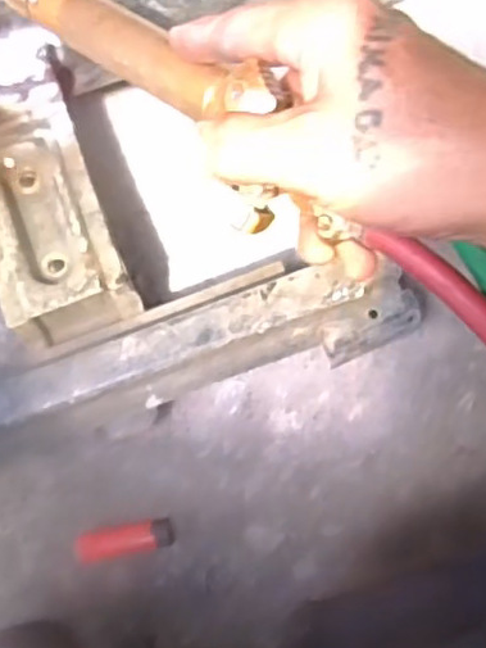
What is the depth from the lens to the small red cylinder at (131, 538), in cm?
62.8
